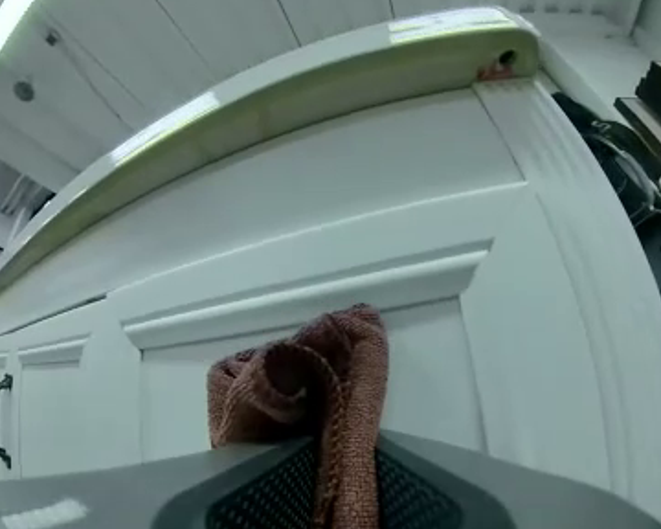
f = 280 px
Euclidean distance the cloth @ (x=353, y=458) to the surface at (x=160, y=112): 308.7 centimeters
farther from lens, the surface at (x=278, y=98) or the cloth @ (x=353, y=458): the surface at (x=278, y=98)
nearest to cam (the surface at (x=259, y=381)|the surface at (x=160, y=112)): the surface at (x=259, y=381)
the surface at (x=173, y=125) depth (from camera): 19.9 centimeters
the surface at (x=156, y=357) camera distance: 16.0 centimeters
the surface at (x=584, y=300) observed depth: 9.4 centimeters
